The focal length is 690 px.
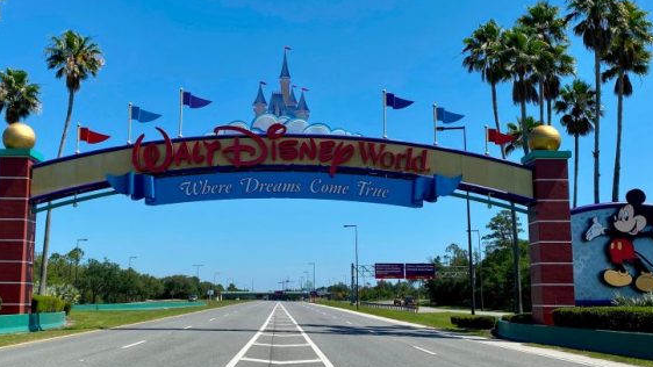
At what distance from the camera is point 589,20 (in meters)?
40.5

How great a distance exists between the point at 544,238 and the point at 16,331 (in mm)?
22708

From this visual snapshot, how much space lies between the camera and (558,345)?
87.3 ft

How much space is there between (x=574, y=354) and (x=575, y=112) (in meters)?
34.3

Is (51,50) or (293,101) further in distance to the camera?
(51,50)

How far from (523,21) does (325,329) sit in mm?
25846

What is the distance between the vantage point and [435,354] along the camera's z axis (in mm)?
20955

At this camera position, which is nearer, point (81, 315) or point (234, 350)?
point (234, 350)

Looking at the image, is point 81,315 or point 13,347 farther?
point 81,315

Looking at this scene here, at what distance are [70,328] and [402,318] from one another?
2857 cm

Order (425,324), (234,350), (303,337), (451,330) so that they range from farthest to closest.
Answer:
(425,324) → (451,330) → (303,337) → (234,350)

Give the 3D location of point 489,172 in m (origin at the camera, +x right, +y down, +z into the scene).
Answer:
(7.32, -0.51, 31.62)

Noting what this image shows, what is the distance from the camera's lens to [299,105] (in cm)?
3802

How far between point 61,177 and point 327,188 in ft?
39.9

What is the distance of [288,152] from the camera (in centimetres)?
3201

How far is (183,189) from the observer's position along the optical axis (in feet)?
105

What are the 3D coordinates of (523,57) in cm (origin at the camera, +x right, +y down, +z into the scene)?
(1154, -742, 4114)

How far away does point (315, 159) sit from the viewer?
32028 millimetres

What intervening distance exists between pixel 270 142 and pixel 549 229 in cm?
1290

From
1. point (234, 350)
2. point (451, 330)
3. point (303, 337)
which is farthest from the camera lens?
point (451, 330)

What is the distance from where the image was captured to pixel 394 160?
32107 millimetres

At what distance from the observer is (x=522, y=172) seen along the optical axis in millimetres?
31414

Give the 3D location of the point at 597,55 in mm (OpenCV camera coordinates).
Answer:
(16012, -7609, 41640)
